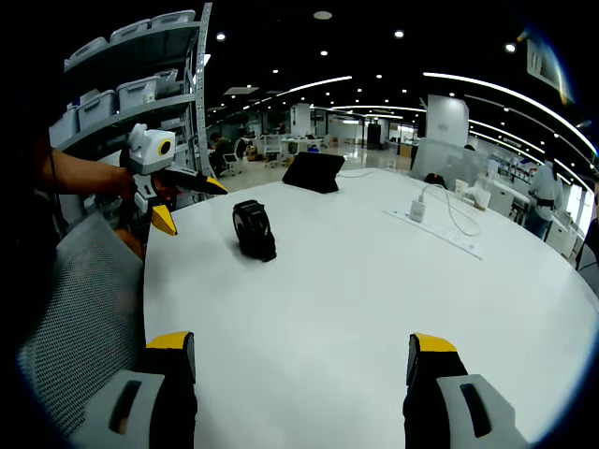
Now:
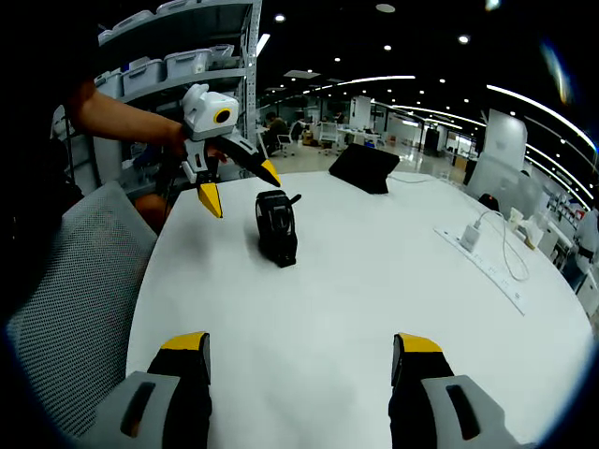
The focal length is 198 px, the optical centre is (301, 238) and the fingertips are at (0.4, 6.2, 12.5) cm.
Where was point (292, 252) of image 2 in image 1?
[272, 247]
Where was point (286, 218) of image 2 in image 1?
[263, 220]
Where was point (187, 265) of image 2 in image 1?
[178, 277]
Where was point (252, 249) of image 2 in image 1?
[235, 252]
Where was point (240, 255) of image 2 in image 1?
[226, 259]
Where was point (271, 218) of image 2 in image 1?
[251, 222]
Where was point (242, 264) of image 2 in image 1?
[230, 265]
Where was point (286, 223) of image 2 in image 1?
[264, 224]
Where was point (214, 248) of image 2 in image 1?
[201, 257]
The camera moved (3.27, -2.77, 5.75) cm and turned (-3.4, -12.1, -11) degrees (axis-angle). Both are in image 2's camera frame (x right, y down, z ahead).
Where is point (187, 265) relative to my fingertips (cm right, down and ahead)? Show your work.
Same point in image 1: (178, 277)
Lens distortion: too large to triangulate
Depth by eye: about 27.1 cm
Right of the camera: about -17.8 cm
Down from the camera: about 4.2 cm
Offset = (right, down, depth) - fingertips = (-17.8, 4.2, 27.1) - (0.4, 6.2, 12.5) = (-18.2, -2.0, 14.6) cm
Between the fingers? no
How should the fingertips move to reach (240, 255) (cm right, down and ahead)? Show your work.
Same point in image 1: (226, 259)
Lens distortion: small
Corrected for the turn = (226, 259) rotated by (3.4, 12.1, 11) degrees = (269, 236)
Parallax in x = 269 - 240 = 29 px
Pixels from centre = 269 - 301 = -32 px
Depth = (focal length * move right - pixels from centre * move ahead) / parallax = (198 * 3.27 - (-32) * 5.75) / 29 = (647.46 - (-184)) / 29 = 831.46 / 29 = 28.7 cm
Right of the camera: about -9.3 cm
Down from the camera: about 2.6 cm
Offset = (right, down, depth) - fingertips = (-9.3, 2.6, 28.7) - (0.4, 6.2, 12.5) = (-9.7, -3.6, 16.2) cm
Between the fingers? no
